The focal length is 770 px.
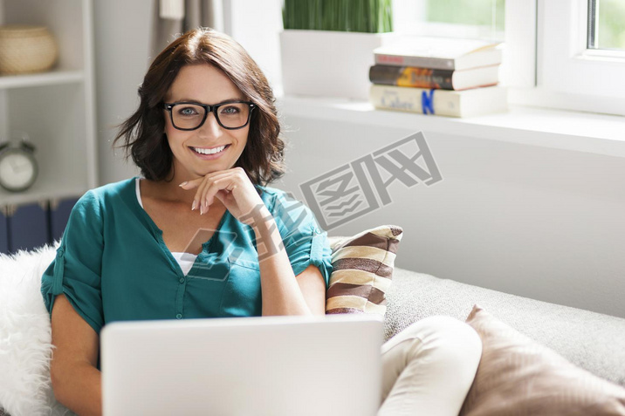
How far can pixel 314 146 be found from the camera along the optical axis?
2410 mm

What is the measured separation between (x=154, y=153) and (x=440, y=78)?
79 centimetres

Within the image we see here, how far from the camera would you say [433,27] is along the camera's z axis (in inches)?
96.3

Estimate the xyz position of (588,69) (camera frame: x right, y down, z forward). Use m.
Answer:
(0.73, -0.36, 2.03)

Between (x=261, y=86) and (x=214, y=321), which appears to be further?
(x=261, y=86)

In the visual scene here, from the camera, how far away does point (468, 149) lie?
2.04m

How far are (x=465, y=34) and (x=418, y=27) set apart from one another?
0.59 feet

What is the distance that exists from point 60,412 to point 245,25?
1.52 meters

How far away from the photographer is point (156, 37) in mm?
2535

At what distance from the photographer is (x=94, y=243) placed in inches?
64.3

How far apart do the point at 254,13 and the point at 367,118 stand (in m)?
0.74

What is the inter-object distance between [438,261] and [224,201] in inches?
29.6

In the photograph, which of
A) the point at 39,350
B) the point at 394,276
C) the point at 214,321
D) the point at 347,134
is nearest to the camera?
the point at 214,321

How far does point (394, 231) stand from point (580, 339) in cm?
47

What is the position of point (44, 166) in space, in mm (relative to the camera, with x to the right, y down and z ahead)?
(-1061, -166, 3053)

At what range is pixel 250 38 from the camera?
2.66 meters

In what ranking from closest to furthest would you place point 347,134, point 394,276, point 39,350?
point 39,350 → point 394,276 → point 347,134

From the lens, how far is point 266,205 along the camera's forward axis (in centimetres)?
175

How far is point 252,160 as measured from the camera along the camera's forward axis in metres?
1.82

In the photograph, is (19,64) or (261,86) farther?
(19,64)

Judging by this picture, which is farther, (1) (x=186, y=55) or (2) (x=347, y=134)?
(2) (x=347, y=134)

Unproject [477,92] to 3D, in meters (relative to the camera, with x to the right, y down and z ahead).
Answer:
(0.44, -0.31, 2.05)

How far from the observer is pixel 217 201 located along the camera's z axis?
1.75 meters
